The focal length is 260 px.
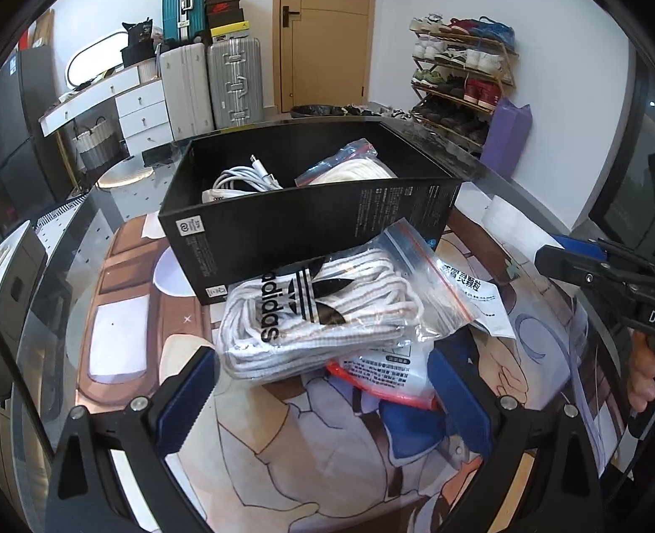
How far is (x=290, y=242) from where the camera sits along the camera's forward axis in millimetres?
139

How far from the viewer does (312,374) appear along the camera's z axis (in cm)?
13.0

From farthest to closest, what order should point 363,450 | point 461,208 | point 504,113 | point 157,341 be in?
point 504,113 > point 461,208 > point 157,341 > point 363,450

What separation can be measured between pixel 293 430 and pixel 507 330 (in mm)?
128

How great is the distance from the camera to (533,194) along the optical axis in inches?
43.75

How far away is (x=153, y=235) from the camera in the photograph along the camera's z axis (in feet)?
0.663

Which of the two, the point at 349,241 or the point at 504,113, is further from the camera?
the point at 504,113

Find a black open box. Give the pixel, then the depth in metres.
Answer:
[309,218], 0.131 metres

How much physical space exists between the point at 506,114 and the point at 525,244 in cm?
129.6

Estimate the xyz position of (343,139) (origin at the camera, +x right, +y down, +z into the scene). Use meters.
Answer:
(0.015, -0.117, 0.218)

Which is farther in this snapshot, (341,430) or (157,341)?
(157,341)

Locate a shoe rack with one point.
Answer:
(464,96)

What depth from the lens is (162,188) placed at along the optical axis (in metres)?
0.268

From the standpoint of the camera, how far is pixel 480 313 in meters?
0.134

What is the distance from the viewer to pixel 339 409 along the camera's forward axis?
0.117 m

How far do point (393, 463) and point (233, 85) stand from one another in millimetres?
1841

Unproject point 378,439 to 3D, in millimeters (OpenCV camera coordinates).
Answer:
(26, 86, 106)

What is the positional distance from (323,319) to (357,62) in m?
2.660

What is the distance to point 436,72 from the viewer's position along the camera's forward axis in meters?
1.240
